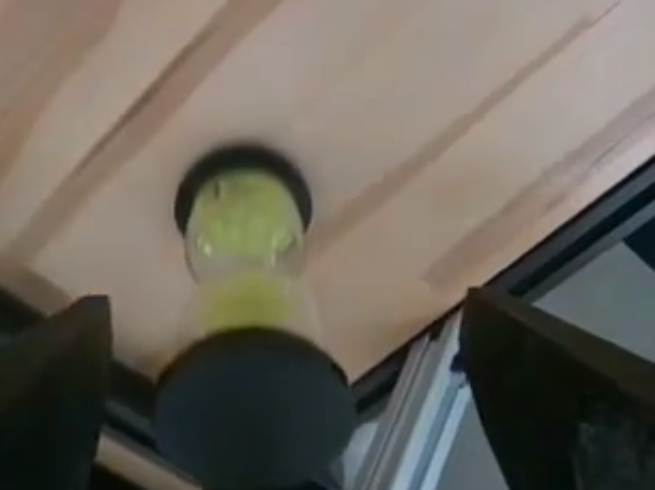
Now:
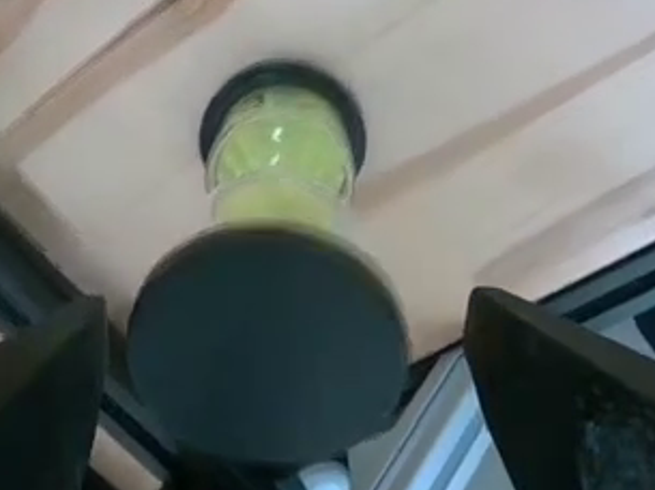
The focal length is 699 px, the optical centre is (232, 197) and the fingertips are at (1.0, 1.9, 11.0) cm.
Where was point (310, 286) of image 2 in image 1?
[275, 370]
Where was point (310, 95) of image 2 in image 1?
[255, 174]
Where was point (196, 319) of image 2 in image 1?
[199, 406]
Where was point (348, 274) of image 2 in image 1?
[305, 354]
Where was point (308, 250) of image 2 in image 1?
[272, 340]
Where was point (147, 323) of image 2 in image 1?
[166, 414]
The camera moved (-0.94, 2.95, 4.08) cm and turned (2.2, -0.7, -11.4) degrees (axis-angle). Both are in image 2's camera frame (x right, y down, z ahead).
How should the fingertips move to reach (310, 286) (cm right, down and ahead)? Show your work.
In image 1: (275, 370)
Lens distortion: small
Without the rotation = (275, 370) rotated by (-2.2, 0.7, 11.4) degrees = (246, 405)
Parallax in y = 405 − 286 = 119 px
Pixels from centre = 405 − 197 = 208 px
Depth = (focal length × move down − pixels from centre × move ahead) / parallax = (699 × 2.95 − 208 × 4.08) / 119 = (2062.05 − 848.64) / 119 = 1213.41 / 119 = 10.2 cm
Right of the camera = (x − centre x) × depth / focal length = (310 − 232) × 10.2 / 699 = 1.1 cm
Down from the camera = (y − centre y) × depth / focal length = (286 − 197) × 10.2 / 699 = 1.3 cm
From the fingertips = (right, down, depth) − fingertips = (1.1, 1.3, 10.2) − (1.0, 1.9, 11.0) = (0.1, -0.6, -0.8) cm
Would the fingertips close on that exact spot? yes
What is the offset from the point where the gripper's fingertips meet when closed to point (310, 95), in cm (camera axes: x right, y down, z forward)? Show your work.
In image 1: (255, 174)
Lens distortion: small
Without the rotation = (255, 174) rotated by (-2.2, 0.7, 11.4) degrees = (265, 207)
Parallax in y = 207 − 95 = 112 px
Pixels from centre = 207 − 197 = 10 px
Depth = (focal length × move down − pixels from centre × move ahead) / parallax = (699 × 2.95 − 10 × 4.08) / 112 = (2062.05 − 40.8) / 112 = 2021.25 / 112 = 18.0 cm
Right of the camera = (x − centre x) × depth / focal length = (310 − 232) × 18.0 / 699 = 2.0 cm
Down from the camera = (y − centre y) × depth / focal length = (95 − 197) × 18.0 / 699 = -2.6 cm
From the fingertips = (right, down, depth) − fingertips = (2.0, -2.6, 18.0) − (1.0, 1.9, 11.0) = (1.0, -4.5, 7.0) cm
Would the fingertips close on that exact spot? no
